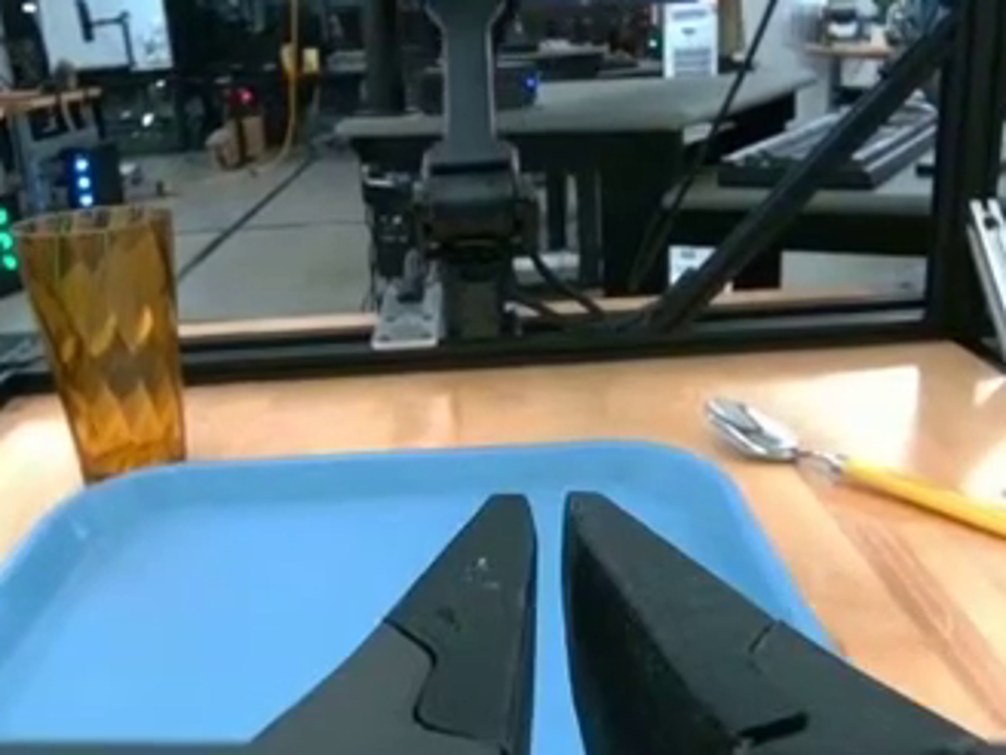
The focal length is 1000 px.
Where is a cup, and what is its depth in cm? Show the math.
Pixel: (105, 336)
Endpoints: (47, 352), (174, 331)
Size in pixels = sqrt((174 - 47)^2 + (352 - 331)^2) = 129 px
Real size: about 6.7 cm
Depth = focal length * real size / size in pixels = 1000 * 6.7 / 129 = 51.9 cm
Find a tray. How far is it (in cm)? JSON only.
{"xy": [234, 587], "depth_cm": 48.9}
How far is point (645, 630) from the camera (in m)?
0.07
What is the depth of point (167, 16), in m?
5.61
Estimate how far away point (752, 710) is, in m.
0.06
